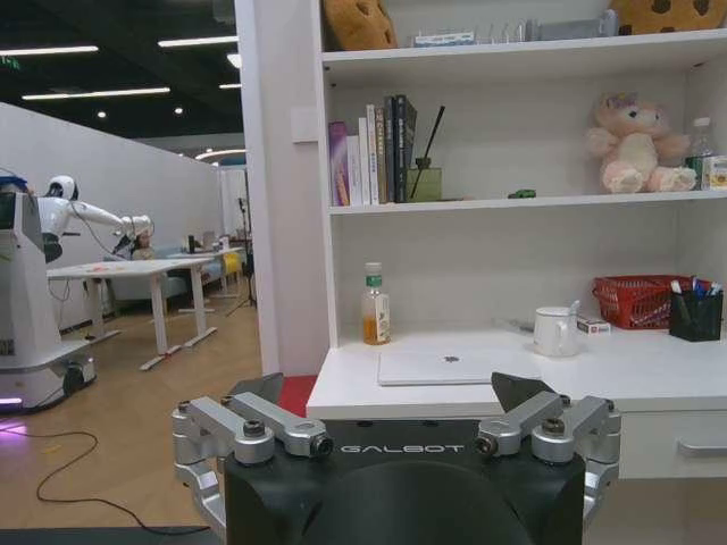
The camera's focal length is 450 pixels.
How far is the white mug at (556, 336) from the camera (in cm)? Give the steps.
Actual size: about 10.6 cm
Opposite edges: (556, 307), (556, 355)
Size in pixels = 355 - 307 = 48 px
Depth = focal length * actual size / size in pixels = 450 * 10.6 / 48 = 99.4 cm
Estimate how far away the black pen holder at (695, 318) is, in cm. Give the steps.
Actual size: about 10.3 cm
Opposite edges: (695, 341), (696, 297)
Size in pixels = sqrt((696 - 695)^2 + (341 - 297)^2) = 44 px
Depth = focal length * actual size / size in pixels = 450 * 10.3 / 44 = 105.3 cm
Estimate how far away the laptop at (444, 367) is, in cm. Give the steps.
Actual size: about 32.0 cm
Opposite edges: (378, 368), (536, 366)
Size in pixels = sqrt((536 - 378)^2 + (368 - 366)^2) = 158 px
Depth = focal length * actual size / size in pixels = 450 * 32.0 / 158 = 91.1 cm
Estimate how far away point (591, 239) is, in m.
1.280
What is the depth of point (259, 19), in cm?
124.3
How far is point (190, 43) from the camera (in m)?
5.725
